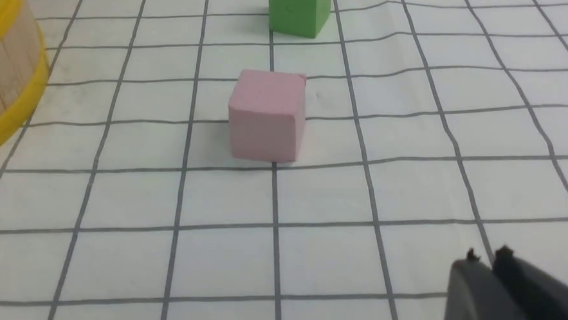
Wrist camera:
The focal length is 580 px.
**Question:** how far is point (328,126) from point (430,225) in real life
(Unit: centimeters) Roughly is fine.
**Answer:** ~8 cm

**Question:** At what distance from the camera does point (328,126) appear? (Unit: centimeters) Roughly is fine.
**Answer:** ~33 cm

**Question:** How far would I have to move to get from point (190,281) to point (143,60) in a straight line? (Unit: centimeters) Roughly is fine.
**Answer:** ~18 cm

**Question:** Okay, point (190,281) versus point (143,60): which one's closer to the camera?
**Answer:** point (190,281)

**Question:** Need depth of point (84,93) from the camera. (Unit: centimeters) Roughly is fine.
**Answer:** ~36 cm

